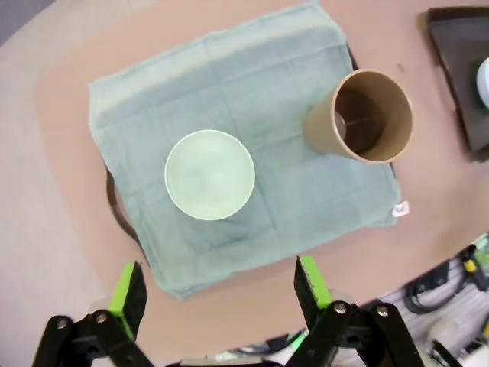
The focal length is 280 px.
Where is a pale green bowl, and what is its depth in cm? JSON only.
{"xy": [210, 174], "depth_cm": 39.3}
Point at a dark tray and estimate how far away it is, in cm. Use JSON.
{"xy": [113, 206], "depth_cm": 38.4}
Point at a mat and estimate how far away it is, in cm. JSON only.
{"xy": [252, 85], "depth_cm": 37.5}
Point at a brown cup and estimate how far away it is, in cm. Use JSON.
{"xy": [361, 115], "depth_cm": 34.5}
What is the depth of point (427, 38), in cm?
35.5
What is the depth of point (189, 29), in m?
0.38
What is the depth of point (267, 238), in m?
0.40
